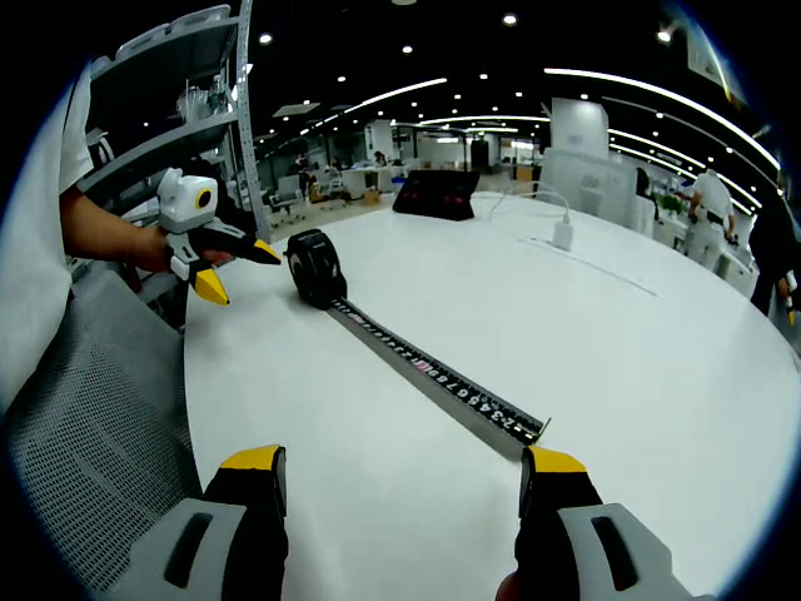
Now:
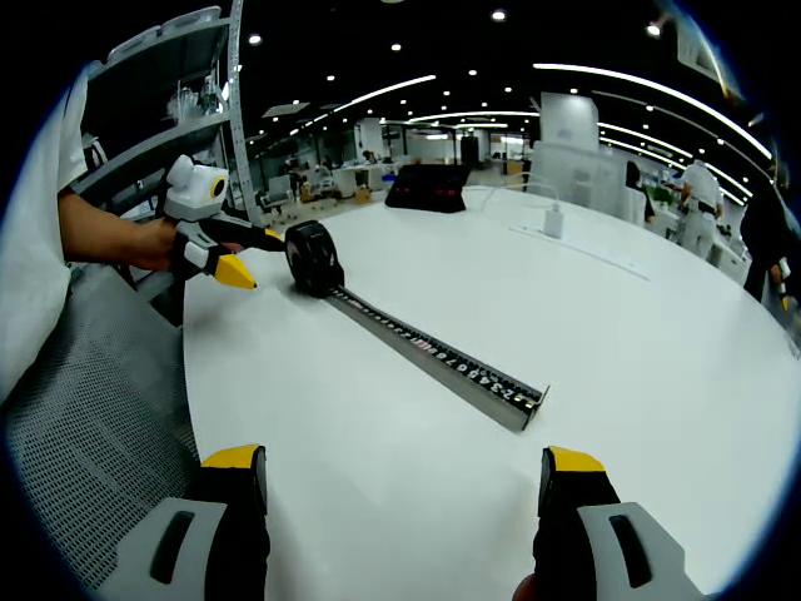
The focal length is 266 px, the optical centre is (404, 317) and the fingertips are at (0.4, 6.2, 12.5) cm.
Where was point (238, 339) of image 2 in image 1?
[239, 349]
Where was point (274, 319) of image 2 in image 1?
[275, 329]
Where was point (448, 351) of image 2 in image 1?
[449, 374]
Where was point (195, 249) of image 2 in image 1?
[178, 264]
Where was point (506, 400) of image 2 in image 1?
[506, 429]
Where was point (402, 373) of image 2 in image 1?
[401, 392]
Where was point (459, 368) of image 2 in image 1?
[460, 394]
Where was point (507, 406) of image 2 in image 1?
[507, 436]
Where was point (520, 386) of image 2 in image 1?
[521, 415]
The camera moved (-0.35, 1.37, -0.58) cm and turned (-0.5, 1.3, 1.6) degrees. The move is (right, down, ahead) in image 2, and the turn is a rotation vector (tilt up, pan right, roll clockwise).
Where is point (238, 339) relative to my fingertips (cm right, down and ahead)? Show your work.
Same point in image 1: (239, 349)
Lens distortion: too large to triangulate
Estimated depth ≈ 25.6 cm
Right of the camera ≈ -18.7 cm
Down from the camera ≈ 2.5 cm
From the fingertips = (right, down, depth) − fingertips = (-18.7, 2.5, 25.6) − (0.4, 6.2, 12.5) = (-19.1, -3.7, 13.1) cm
Between the fingers? no
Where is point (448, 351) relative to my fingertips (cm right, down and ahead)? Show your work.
Same point in image 1: (449, 374)
Lens distortion: small
Corrected for the turn = (449, 374) rotated by (0.5, -1.3, -1.6) degrees = (444, 370)
Parallax in y = 370 − 351 = 19 px
Pixels from centre = 370 − 317 = 53 px
Depth = (focal length × move down − pixels from centre × move ahead) / parallax = (266 × 1.37 − 53 × (-0.58)) / 19 = (364.42 − (-30.74)) / 19 = 395.16 / 19 = 20.8 cm
Right of the camera = (x − centre x) × depth / focal length = (448 − 404) × 20.8 / 266 = 3.4 cm
Down from the camera = (y − centre y) × depth / focal length = (351 − 317) × 20.8 / 266 = 2.7 cm
From the fingertips = (right, down, depth) − fingertips = (3.4, 2.7, 20.8) − (0.4, 6.2, 12.5) = (3.0, -3.5, 8.3) cm
Between the fingers? no
